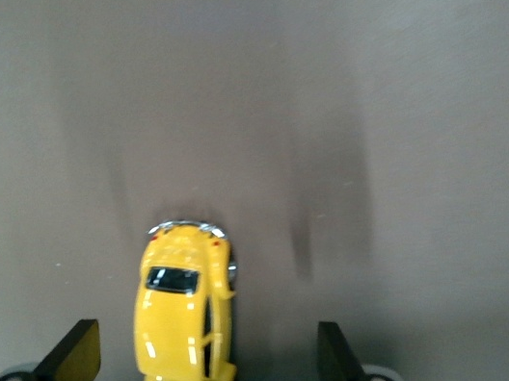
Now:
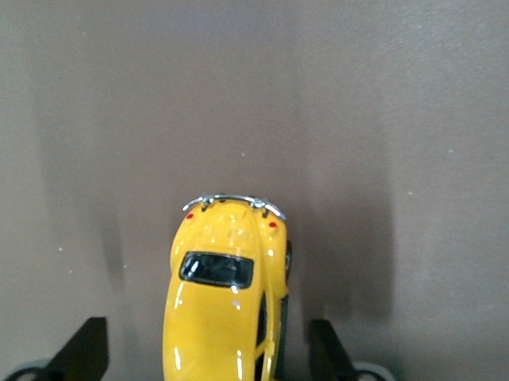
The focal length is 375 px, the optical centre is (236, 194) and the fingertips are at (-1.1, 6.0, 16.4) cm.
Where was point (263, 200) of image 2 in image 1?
[210, 224]
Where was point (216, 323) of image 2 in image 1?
[174, 320]
